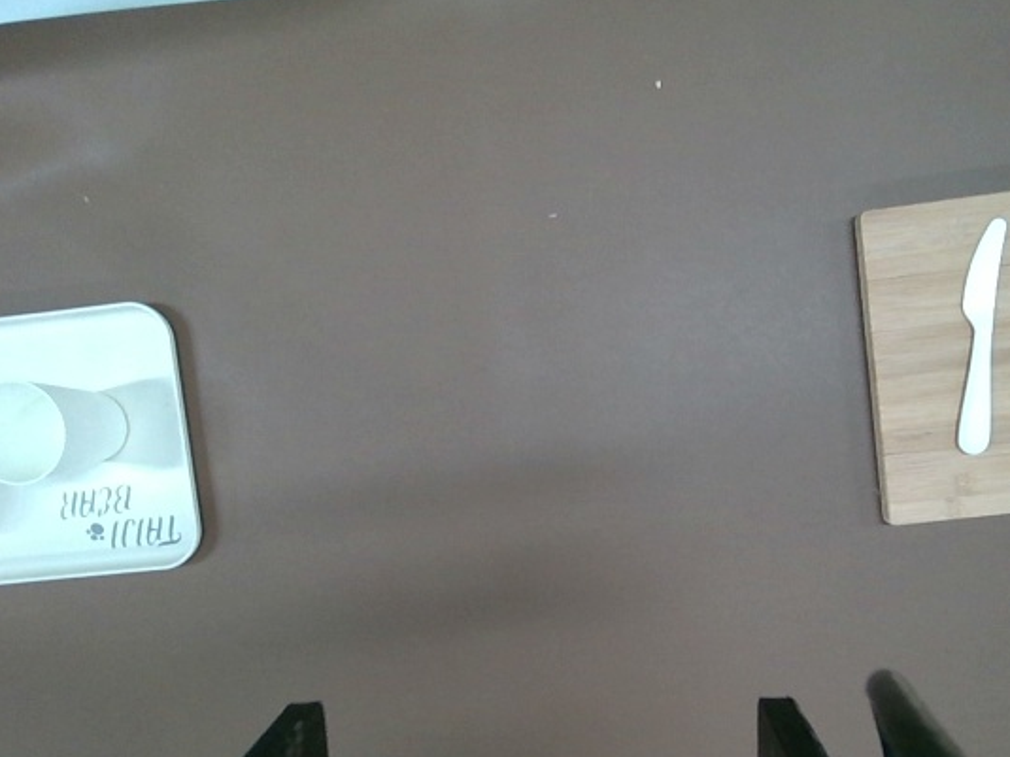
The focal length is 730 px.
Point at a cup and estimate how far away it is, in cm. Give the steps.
Location: (23, 431)
Endpoints: (54, 387), (54, 472)
Span in pixels = 472 - 387 = 85 px
Real span: about 6.2 cm
Distance from the camera = focal length * real span / span in pixels = 730 * 6.2 / 85 = 53.2 cm
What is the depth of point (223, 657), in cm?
61.6
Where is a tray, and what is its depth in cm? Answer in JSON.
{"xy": [95, 535], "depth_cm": 61.3}
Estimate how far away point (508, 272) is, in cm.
57.4
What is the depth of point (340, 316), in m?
0.585
